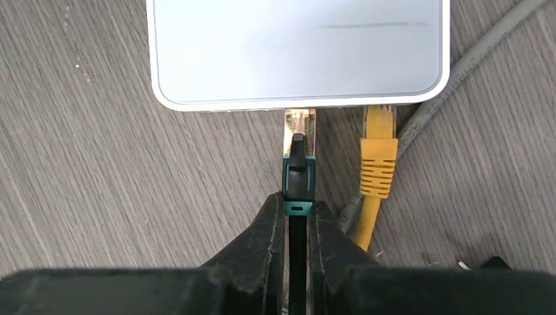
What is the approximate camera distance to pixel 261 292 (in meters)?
0.07

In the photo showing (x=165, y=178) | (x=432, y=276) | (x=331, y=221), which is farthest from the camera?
(x=165, y=178)

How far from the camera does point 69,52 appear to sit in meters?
0.17

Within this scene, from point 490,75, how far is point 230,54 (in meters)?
0.10

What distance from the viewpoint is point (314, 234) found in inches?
4.05

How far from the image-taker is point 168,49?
0.13 m

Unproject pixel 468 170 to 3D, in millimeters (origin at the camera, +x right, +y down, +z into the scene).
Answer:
(76, 5, 143)

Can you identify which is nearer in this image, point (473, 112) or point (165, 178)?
point (473, 112)

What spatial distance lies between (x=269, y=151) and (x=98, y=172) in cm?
7.9

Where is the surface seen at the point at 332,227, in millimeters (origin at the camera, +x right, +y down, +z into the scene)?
(16, 20, 108)

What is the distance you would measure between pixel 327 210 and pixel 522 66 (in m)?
0.09

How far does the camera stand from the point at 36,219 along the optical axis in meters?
0.18

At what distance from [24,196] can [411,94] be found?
0.18 metres

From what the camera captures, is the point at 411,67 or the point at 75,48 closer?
the point at 411,67

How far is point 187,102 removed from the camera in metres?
0.13

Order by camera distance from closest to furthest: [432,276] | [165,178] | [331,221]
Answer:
[432,276] → [331,221] → [165,178]

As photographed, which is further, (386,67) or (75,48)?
(75,48)

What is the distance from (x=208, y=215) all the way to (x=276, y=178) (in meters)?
0.03

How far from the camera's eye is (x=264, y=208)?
0.13 meters

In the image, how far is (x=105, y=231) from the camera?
17.5cm

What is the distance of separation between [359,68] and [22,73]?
0.491 ft

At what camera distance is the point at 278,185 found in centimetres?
15.8

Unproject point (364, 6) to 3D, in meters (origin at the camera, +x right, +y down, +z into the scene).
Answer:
(0.027, -0.047, 0.116)
